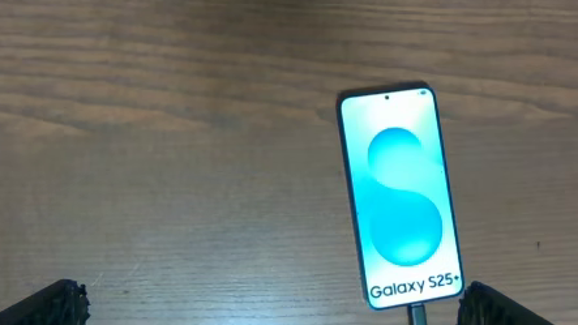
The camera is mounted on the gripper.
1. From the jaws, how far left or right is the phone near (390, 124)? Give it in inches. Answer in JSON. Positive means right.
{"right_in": 3.3}
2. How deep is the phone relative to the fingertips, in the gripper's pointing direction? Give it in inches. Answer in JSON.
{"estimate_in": 8.7}
